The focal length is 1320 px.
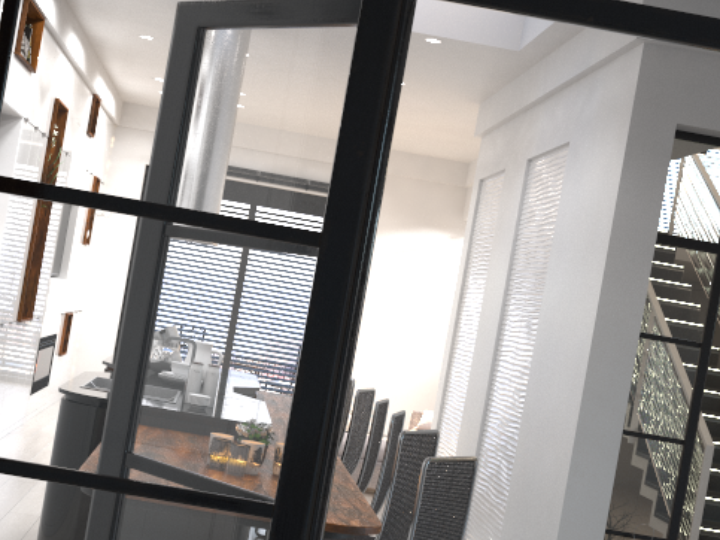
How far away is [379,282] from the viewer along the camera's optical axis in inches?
595

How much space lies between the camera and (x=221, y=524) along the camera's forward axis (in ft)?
8.02

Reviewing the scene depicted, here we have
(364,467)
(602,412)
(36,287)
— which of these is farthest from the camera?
(364,467)

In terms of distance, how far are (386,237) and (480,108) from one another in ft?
13.9

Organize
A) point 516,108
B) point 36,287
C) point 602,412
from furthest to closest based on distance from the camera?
1. point 516,108
2. point 602,412
3. point 36,287

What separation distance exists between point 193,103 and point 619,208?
15.3 ft

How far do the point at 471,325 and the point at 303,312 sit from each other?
25.6ft

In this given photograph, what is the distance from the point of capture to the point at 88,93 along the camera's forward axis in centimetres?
243

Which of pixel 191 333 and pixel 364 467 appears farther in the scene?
pixel 364 467

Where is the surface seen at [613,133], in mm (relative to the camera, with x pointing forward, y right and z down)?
(7091, 1330, -717)

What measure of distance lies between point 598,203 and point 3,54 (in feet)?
16.7

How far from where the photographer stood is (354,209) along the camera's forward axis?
2.46 metres

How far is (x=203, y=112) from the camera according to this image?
8.04ft

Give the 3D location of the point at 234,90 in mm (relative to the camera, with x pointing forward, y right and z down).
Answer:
(2456, -233, -334)

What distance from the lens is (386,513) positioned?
569 centimetres

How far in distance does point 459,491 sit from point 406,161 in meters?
10.3

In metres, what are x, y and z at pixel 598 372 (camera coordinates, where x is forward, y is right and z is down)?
(6.78, 1.21, 0.52)

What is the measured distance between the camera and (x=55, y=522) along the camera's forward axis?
2.41 meters

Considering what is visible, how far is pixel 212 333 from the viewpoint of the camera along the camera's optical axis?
245 centimetres

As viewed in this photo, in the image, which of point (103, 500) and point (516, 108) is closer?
point (103, 500)

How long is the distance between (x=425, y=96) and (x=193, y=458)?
8921mm

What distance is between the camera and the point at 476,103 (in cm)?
1110

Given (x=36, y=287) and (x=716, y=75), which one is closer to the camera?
(x=36, y=287)
